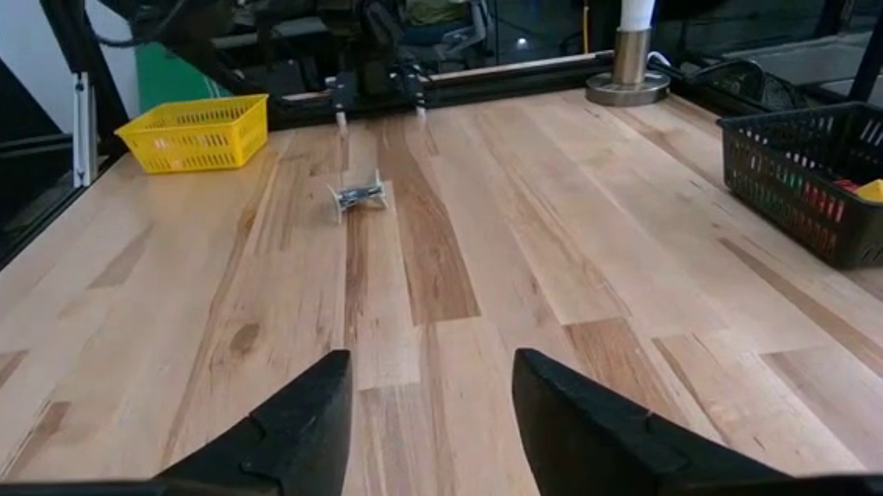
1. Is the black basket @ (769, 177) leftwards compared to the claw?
no
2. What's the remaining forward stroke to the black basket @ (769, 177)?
26.3 centimeters
